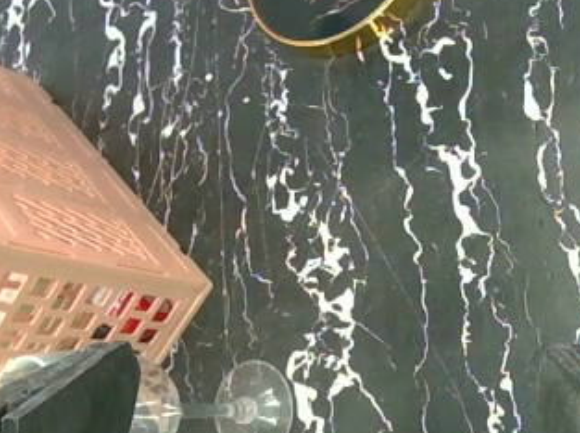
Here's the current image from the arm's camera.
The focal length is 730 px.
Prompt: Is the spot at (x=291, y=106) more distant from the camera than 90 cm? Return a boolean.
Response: false

